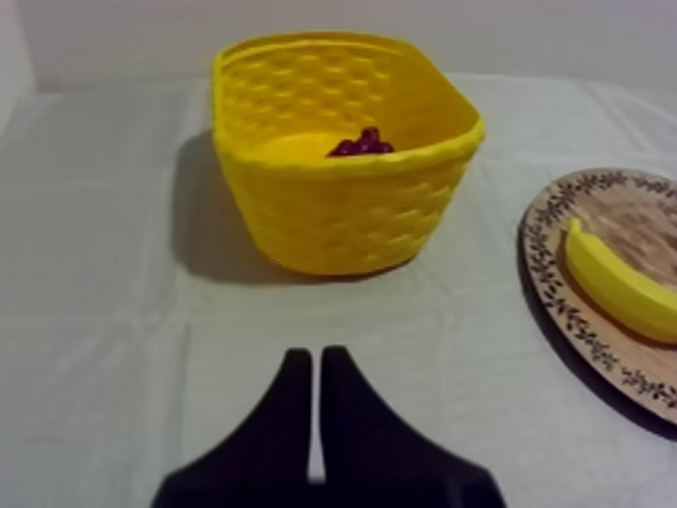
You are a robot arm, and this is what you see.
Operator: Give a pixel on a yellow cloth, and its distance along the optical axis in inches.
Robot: no yellow cloth in this image
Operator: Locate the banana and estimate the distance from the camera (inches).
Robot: 633,284, 14 inches
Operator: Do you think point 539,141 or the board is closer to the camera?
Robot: the board
